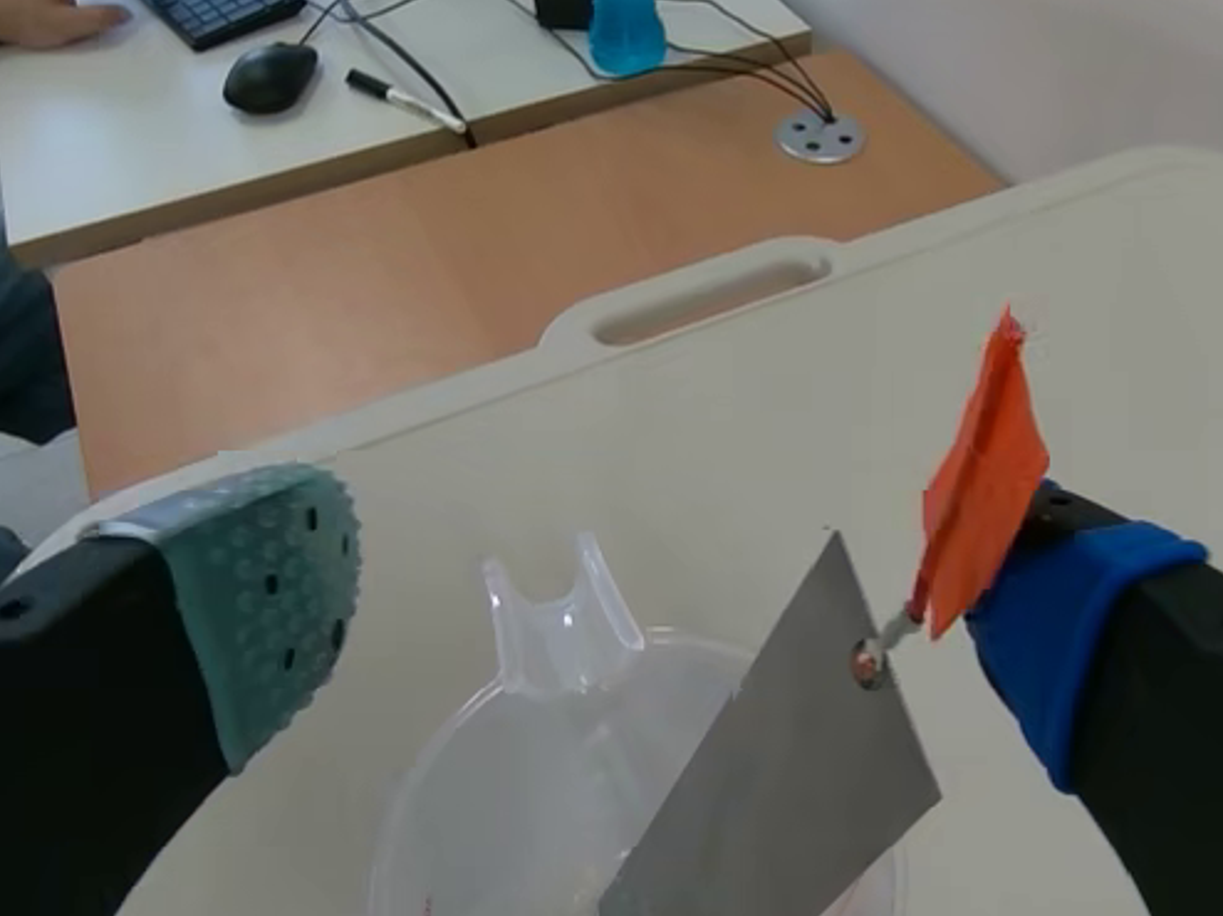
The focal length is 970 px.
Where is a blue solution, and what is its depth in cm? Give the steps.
Pixel: (625, 25)
Edges: (592, 18), (659, 18)
Size in pixels = 659 - 592 = 67 px
True size: about 5.9 cm
Distance = focal length * true size / size in pixels = 970 * 5.9 / 67 = 85.4 cm
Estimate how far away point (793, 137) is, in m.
0.82
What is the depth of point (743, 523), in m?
0.32
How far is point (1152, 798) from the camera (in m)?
0.09
